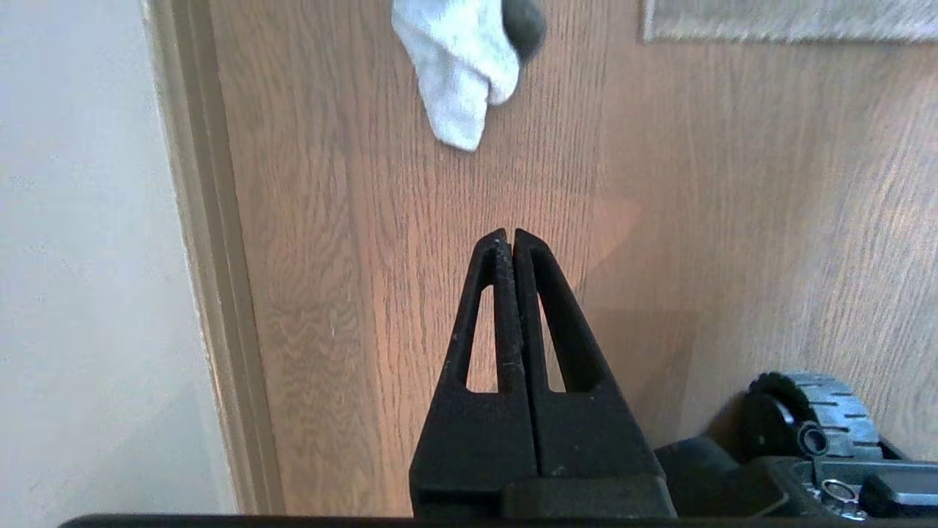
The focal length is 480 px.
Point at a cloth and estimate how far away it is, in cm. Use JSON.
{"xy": [451, 30], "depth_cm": 37.6}
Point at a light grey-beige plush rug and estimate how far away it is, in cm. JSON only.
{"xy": [777, 20], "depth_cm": 42.6}
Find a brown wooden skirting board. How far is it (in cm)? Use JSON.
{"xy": [180, 23], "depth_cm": 40.2}
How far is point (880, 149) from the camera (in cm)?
46.9
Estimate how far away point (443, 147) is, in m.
0.478
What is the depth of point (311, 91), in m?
0.460
